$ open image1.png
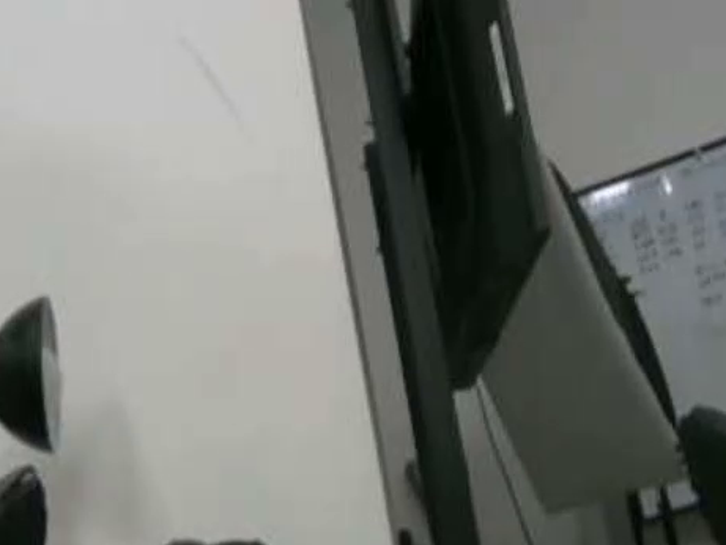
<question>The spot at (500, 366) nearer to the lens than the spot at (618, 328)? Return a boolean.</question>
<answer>False</answer>
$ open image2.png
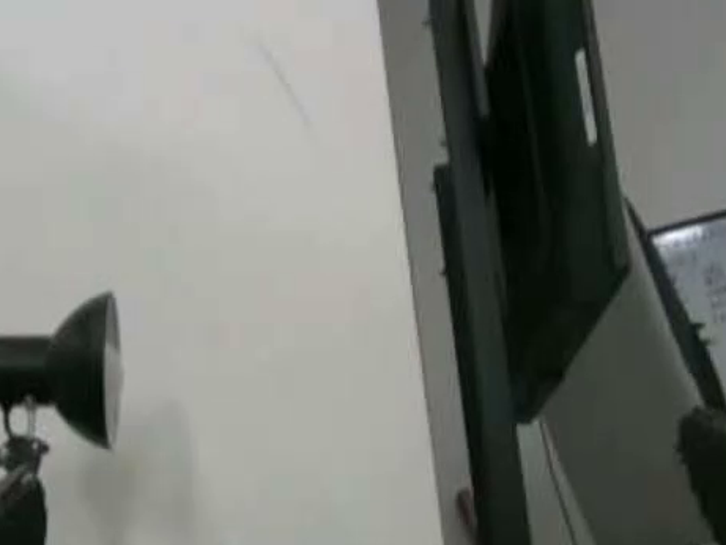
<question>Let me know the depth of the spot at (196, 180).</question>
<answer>~95.9cm</answer>
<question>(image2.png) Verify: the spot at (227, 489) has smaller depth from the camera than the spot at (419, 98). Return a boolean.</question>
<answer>True</answer>
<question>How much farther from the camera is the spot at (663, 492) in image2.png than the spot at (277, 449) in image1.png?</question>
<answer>95.5cm</answer>
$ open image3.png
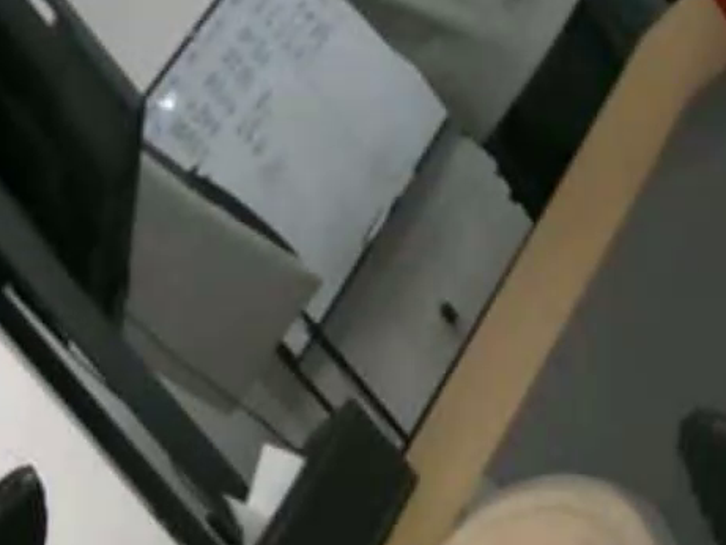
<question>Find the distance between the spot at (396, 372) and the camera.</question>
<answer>~331.1cm</answer>
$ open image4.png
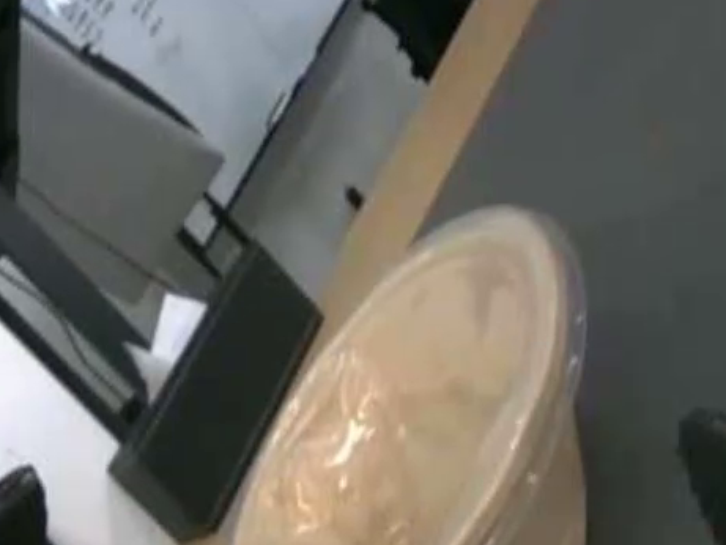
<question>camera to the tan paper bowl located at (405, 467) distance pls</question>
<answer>~32.2cm</answer>
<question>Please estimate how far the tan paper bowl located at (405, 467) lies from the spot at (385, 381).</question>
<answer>~3.6cm</answer>
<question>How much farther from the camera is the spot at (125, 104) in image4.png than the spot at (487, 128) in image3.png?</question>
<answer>27.0cm</answer>
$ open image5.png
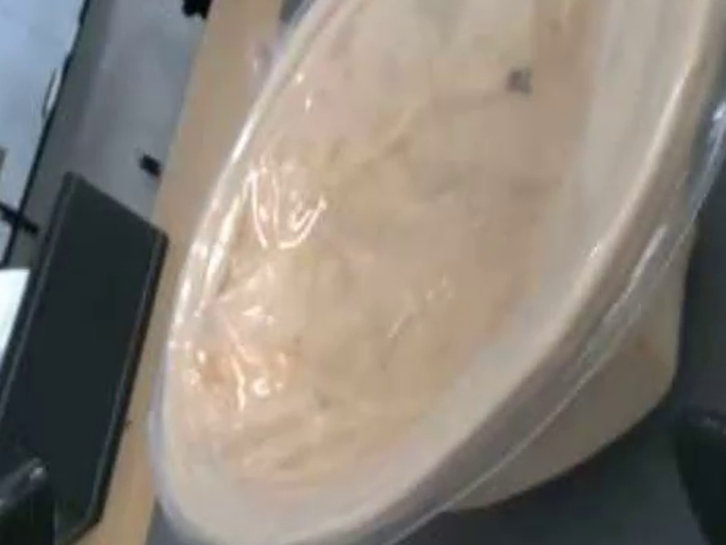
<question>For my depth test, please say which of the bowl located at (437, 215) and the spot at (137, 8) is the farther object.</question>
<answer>The spot at (137, 8)</answer>
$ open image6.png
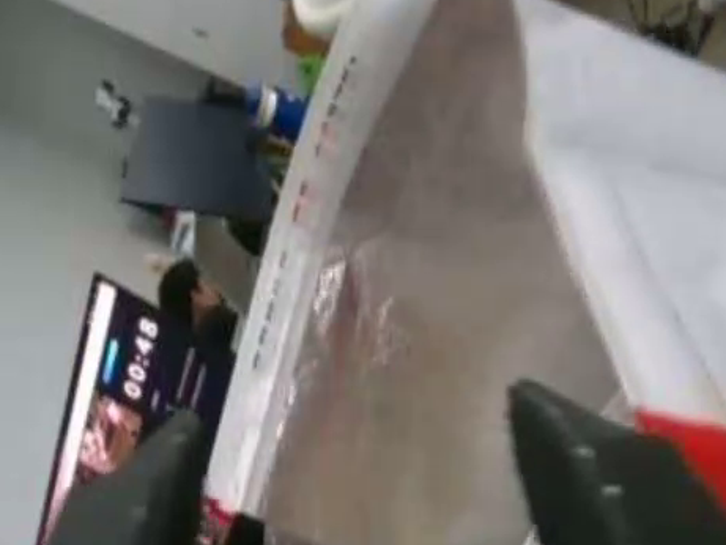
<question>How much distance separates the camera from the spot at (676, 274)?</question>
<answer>~20.6cm</answer>
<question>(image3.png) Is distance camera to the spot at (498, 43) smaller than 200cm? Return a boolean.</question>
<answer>True</answer>
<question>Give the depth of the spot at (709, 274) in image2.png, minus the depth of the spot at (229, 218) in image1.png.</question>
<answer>176.3cm</answer>
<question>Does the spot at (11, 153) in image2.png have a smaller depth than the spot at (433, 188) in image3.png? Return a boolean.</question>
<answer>True</answer>
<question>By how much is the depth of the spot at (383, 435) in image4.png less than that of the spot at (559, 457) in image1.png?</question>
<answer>169.0cm</answer>
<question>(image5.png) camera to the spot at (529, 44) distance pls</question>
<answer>~19.4cm</answer>
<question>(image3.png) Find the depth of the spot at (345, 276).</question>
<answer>~291.0cm</answer>
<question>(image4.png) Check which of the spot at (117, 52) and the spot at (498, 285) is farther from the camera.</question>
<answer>The spot at (117, 52)</answer>
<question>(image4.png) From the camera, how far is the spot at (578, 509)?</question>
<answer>~24.3cm</answer>
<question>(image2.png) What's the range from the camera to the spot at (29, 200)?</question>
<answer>~98.2cm</answer>
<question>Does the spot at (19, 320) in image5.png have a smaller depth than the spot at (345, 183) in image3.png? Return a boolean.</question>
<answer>True</answer>
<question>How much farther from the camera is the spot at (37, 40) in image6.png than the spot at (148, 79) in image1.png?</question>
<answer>399.9cm</answer>
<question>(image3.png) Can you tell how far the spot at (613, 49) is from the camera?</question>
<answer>~133.5cm</answer>
